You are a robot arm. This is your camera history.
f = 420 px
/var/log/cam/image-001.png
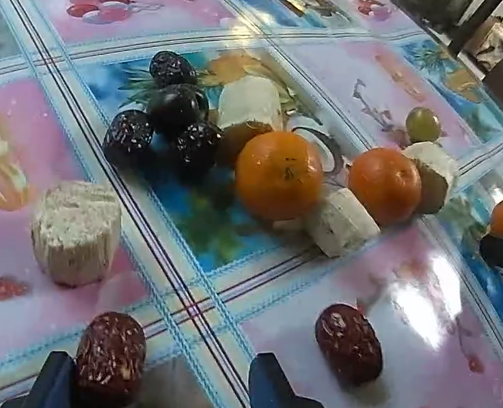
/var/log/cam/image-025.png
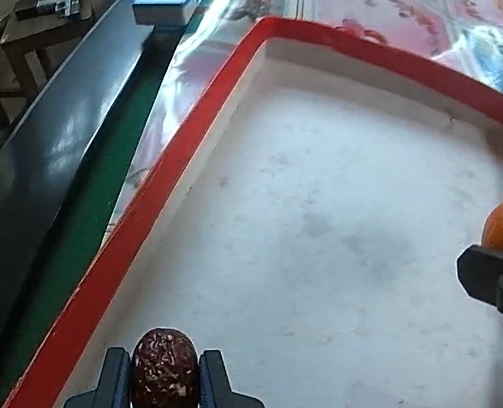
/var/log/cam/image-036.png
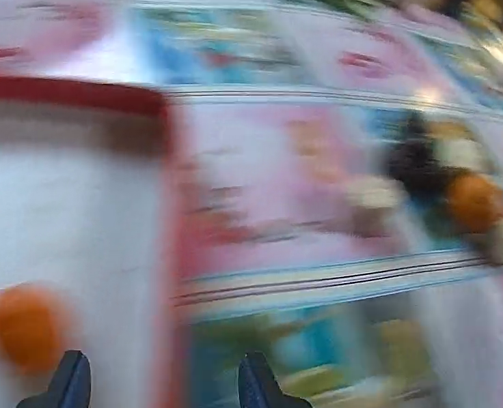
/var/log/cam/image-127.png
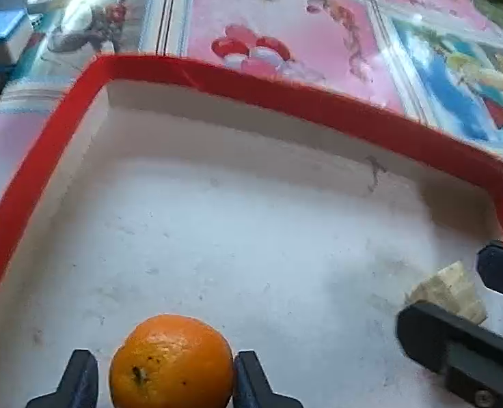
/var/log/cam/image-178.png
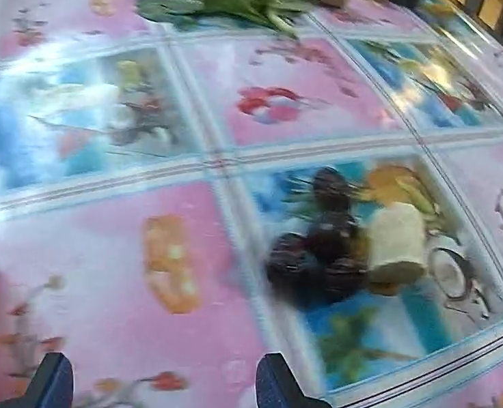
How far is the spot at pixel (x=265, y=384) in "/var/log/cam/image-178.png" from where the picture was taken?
approx. 4.3 inches
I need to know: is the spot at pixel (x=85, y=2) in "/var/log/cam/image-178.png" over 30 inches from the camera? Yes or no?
no
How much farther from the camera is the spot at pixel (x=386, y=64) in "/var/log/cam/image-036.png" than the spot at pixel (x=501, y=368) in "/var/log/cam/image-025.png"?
8.4 inches
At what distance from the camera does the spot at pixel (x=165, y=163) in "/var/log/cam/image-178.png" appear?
approx. 9.2 inches
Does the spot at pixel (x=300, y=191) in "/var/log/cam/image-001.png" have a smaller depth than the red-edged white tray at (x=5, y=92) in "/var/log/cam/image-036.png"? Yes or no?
yes
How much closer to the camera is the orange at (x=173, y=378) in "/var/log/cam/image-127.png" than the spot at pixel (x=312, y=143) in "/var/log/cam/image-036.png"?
6.8 inches
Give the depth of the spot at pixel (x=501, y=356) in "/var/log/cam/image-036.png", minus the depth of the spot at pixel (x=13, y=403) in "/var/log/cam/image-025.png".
3.8 inches
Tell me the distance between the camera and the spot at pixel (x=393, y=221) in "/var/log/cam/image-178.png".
approx. 8.0 inches
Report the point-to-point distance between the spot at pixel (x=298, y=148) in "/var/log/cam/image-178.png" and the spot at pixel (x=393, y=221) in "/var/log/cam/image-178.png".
approx. 3.2 inches
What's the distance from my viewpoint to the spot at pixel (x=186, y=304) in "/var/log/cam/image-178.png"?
approx. 7.2 inches
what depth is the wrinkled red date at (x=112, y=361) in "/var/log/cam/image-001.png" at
approx. 4.0 inches
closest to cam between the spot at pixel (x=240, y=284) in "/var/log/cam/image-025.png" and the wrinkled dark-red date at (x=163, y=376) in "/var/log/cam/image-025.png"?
the wrinkled dark-red date at (x=163, y=376) in "/var/log/cam/image-025.png"
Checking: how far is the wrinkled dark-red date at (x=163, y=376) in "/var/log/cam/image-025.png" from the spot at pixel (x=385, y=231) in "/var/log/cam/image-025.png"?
approx. 4.8 inches
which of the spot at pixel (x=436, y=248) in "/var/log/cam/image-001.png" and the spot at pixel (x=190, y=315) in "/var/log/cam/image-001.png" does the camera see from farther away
the spot at pixel (x=436, y=248) in "/var/log/cam/image-001.png"
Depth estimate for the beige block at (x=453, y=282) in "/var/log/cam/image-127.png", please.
approx. 5.3 inches
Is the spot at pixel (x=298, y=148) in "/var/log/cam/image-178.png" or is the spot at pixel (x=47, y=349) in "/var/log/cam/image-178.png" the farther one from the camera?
the spot at pixel (x=298, y=148) in "/var/log/cam/image-178.png"
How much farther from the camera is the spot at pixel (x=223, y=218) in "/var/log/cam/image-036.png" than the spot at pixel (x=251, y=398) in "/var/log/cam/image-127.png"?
4.8 inches
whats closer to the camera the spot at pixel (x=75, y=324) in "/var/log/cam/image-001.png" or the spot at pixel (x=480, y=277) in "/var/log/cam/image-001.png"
the spot at pixel (x=75, y=324) in "/var/log/cam/image-001.png"
